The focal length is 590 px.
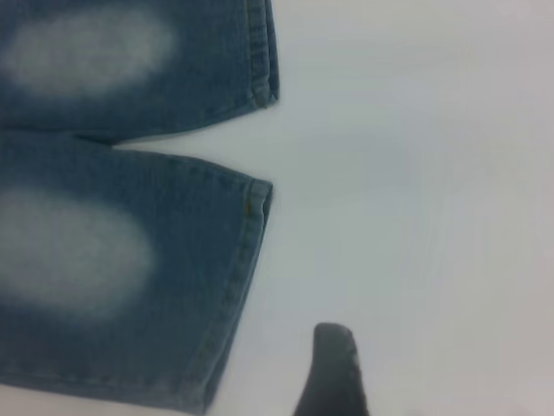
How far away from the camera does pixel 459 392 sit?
42.9 cm

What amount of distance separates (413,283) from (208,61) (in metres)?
0.274

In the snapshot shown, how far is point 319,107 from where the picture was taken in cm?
52.1

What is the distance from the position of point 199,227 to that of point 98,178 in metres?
0.101

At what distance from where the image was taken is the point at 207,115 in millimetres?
533

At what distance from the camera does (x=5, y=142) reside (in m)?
0.525

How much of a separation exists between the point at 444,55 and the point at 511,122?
83 millimetres

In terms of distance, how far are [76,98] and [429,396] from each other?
39.8cm

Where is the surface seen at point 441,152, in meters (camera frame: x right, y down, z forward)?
(0.134, -0.046, 0.491)

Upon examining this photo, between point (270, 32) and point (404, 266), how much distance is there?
25.0 cm

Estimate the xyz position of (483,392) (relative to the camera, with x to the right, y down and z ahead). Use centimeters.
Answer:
(14.5, 13.0, 42.7)

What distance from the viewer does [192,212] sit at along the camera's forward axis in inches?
19.68

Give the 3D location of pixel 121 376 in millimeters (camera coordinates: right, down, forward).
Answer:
(-121, 131, 463)

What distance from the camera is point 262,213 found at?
490 millimetres

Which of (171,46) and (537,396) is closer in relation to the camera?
(537,396)

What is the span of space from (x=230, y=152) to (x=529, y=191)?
24.5cm

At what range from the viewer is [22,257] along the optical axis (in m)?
0.513

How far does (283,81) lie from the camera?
535 millimetres

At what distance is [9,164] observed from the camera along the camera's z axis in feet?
1.704
